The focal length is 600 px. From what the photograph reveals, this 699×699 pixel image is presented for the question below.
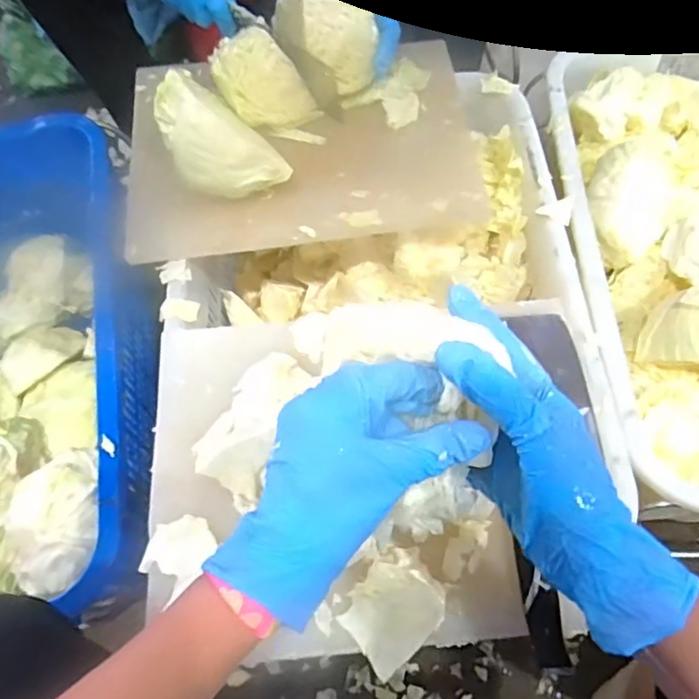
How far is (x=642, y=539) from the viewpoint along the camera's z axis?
11.67 inches

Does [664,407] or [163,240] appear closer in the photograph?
[664,407]

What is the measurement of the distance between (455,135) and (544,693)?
67.6 cm

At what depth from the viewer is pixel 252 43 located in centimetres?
64.6

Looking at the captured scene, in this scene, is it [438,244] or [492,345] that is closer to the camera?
[492,345]

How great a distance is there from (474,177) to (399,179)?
8.4 centimetres

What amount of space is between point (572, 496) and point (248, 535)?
165 mm

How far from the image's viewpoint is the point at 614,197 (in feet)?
2.164

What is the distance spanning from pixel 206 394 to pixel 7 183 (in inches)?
21.97

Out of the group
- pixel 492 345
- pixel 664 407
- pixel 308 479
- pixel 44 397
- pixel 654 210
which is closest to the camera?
pixel 308 479

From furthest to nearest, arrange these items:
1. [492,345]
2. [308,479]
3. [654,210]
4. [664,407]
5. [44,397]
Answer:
[44,397]
[654,210]
[664,407]
[492,345]
[308,479]

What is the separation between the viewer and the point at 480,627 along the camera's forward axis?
1.536 feet

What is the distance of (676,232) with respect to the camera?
2.122 ft

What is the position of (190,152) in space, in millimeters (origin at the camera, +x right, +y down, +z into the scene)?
(-167, -207, 629)

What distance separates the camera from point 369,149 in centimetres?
70.8

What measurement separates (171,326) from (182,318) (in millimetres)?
14

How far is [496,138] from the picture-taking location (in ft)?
2.482

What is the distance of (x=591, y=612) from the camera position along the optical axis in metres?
0.295

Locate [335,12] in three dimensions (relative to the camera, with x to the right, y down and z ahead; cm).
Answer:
(-1.5, -37.7, 67.0)

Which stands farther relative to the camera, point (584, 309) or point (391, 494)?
point (584, 309)

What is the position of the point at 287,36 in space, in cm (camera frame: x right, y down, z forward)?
(-7.0, -35.8, 68.4)

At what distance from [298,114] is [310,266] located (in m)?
0.206

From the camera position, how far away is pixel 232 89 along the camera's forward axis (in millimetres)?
665
